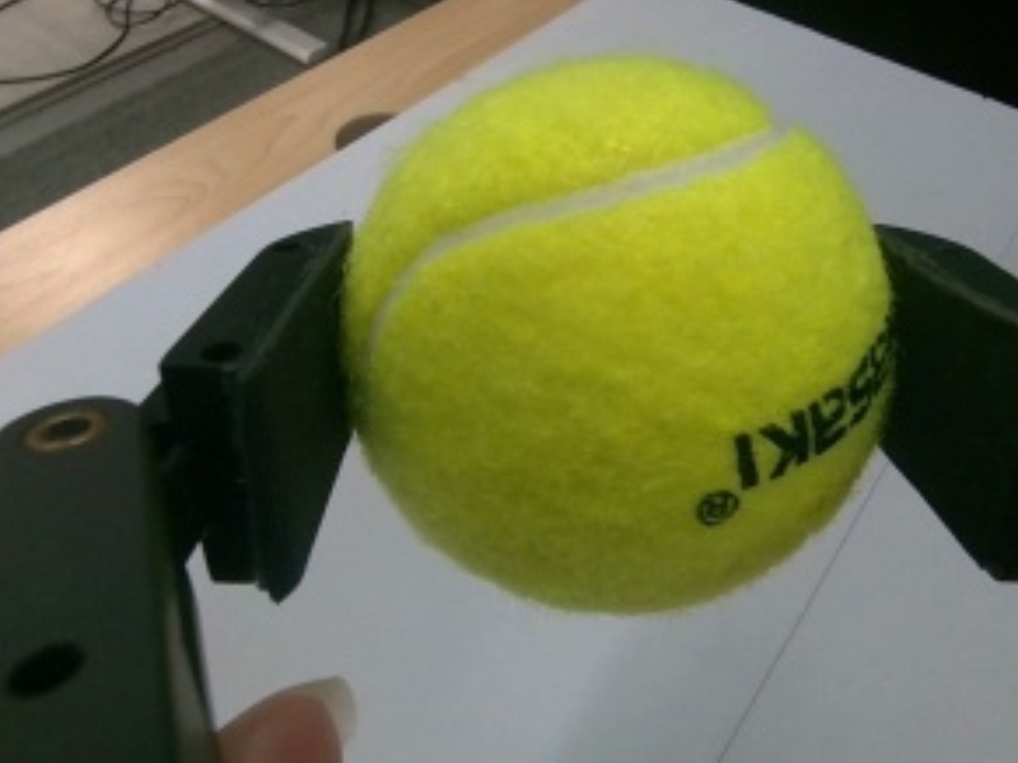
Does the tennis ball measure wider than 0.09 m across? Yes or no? no
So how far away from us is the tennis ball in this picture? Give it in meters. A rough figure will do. 0.08 m
